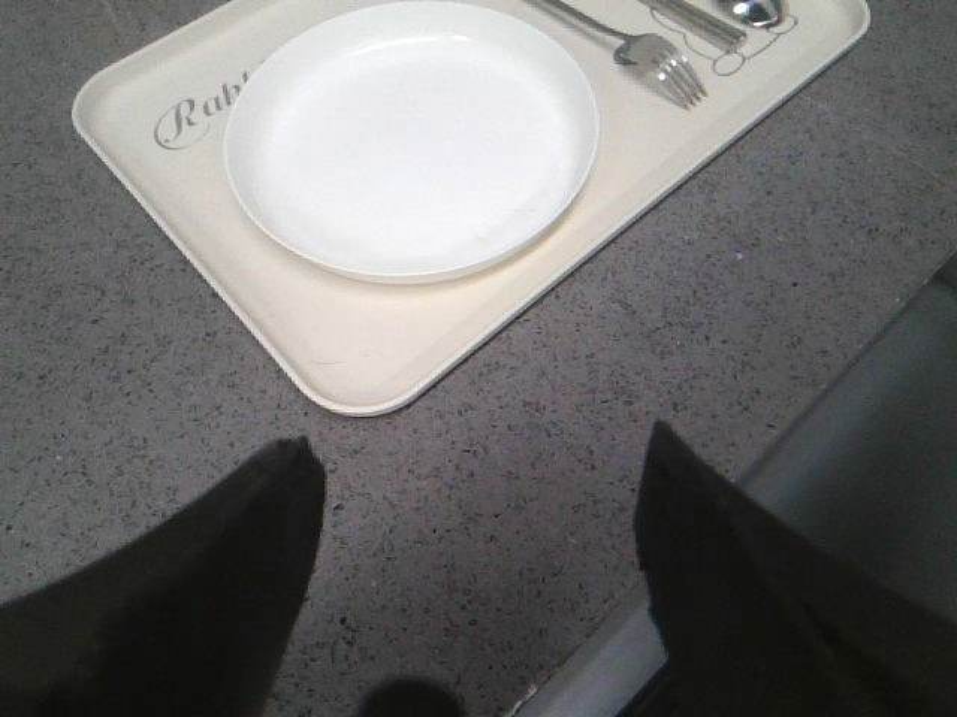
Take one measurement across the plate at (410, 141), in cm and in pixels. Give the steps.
Real span ~ 18.3 cm
Opposite edges: (225, 141), (597, 141)
Apparent span = 597 - 225 = 372 px
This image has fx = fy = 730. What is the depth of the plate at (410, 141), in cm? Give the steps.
Depth = focal length * real span / apparent span = 730 * 18.3 / 372 = 35.9 cm
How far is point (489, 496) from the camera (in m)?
0.289
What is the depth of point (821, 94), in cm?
39.2
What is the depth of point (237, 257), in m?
0.350
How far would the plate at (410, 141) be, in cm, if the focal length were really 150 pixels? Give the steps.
Depth = focal length * real span / apparent span = 150 * 18.3 / 372 = 7.4 cm
